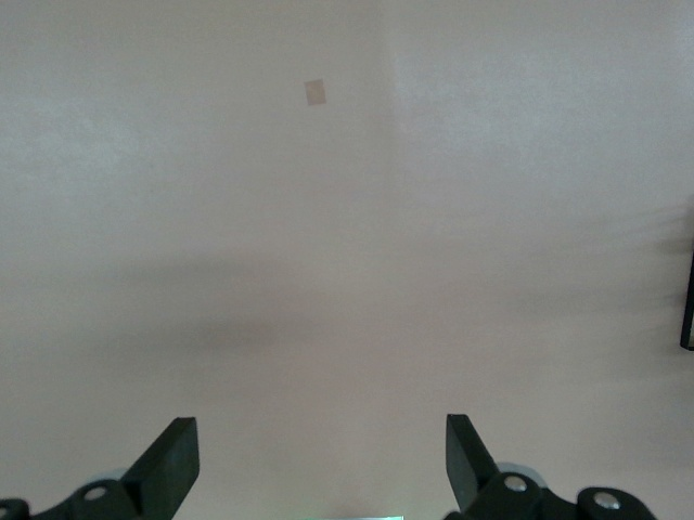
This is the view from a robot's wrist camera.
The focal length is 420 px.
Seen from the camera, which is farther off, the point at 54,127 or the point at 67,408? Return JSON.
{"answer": "point at 67,408"}
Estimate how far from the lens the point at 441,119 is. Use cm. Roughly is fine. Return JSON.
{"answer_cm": 54}
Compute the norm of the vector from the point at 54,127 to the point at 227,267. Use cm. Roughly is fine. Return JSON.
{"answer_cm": 28}
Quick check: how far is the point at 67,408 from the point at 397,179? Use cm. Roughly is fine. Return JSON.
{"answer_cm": 59}
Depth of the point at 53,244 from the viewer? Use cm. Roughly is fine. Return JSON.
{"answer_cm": 57}
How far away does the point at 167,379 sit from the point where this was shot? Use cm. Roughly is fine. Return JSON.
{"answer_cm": 61}
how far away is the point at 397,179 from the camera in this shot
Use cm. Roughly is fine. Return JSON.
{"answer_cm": 56}
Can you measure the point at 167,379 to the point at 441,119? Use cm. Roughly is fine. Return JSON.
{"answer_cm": 53}
